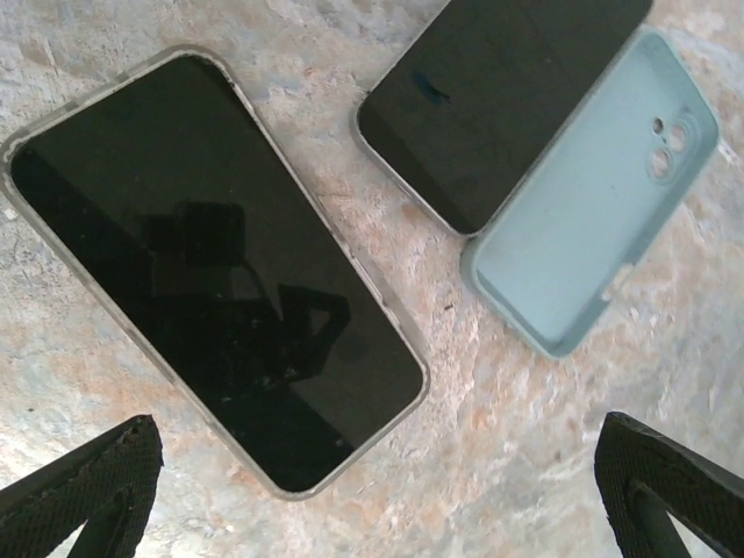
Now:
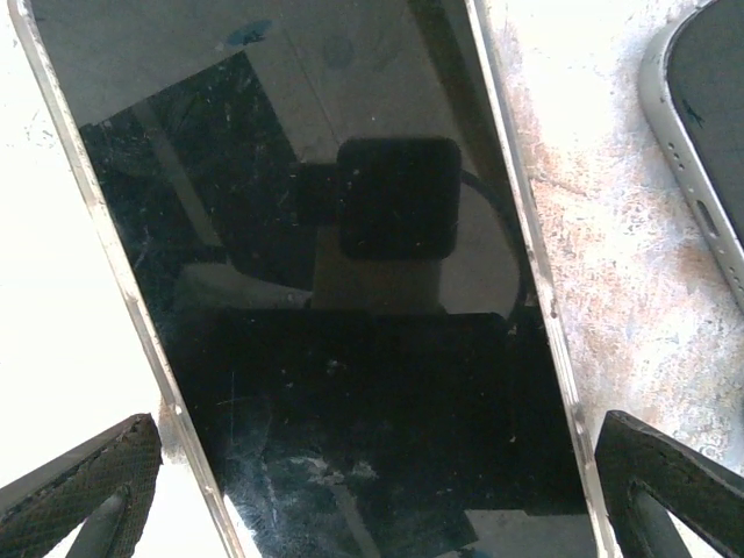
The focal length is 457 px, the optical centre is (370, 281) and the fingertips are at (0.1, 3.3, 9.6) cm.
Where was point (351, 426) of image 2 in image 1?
[277, 351]
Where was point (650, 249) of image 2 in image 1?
[388, 212]
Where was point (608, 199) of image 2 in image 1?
[359, 194]
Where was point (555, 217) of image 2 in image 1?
[337, 211]
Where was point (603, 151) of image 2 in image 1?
[348, 171]
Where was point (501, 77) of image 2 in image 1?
[286, 151]
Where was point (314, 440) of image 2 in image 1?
[259, 367]
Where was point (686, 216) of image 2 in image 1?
[398, 191]
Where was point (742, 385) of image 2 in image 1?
[456, 264]
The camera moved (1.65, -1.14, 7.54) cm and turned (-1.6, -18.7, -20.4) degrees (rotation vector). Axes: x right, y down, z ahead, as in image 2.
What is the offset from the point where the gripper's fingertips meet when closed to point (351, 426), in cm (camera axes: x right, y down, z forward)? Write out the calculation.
Same point in image 1: (277, 351)
Lens distortion: small
Without the rotation = (277, 351) rotated by (1.6, 18.7, 20.4) degrees = (409, 327)
Shift in y = 327 - 426 = -99 px
Pixels from centre = 327 - 281 = 46 px
Depth = (focal length * move down - pixels from centre * move ahead) / shift = (457 * (-1.14) - 46 * 7.54) / (-99) = (-520.98 - 346.84) / (-99) = -867.82 / (-99) = 8.8 cm
Right of the camera = (x - centre x) * depth / focal length = (351 - 370) * 8.8 / 457 = -0.4 cm
Down from the camera = (y - centre y) * depth / focal length = (426 - 281) * 8.8 / 457 = 2.8 cm
From the fingertips = (right, down, depth) - fingertips = (-0.4, 2.8, 8.8) - (0.1, 3.3, 9.6) = (-0.5, -0.5, -0.8) cm
Would closing now pinch that exact spot? yes
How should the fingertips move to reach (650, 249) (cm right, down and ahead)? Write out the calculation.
Same point in image 1: (388, 212)
Lens distortion: small
Without the rotation = (388, 212) rotated by (1.6, 18.7, 20.4) degrees = (570, 233)
Shift in x = 570 - 650 = -80 px
Pixels from centre = 570 - 370 = 200 px
Depth = (focal length * move right - pixels from centre * move ahead) / shift = (457 * 1.65 - 200 * 7.54) / (-80) = (754.05 - 1508) / (-80) = -753.95 / (-80) = 9.4 cm
Right of the camera = (x - centre x) * depth / focal length = (650 - 370) * 9.4 / 457 = 5.8 cm
Down from the camera = (y - centre y) * depth / focal length = (249 - 281) * 9.4 / 457 = -0.7 cm
From the fingertips = (right, down, depth) - fingertips = (5.8, -0.7, 9.4) - (0.1, 3.3, 9.6) = (5.7, -4.0, -0.2) cm
Would closing now pinch that exact spot? no
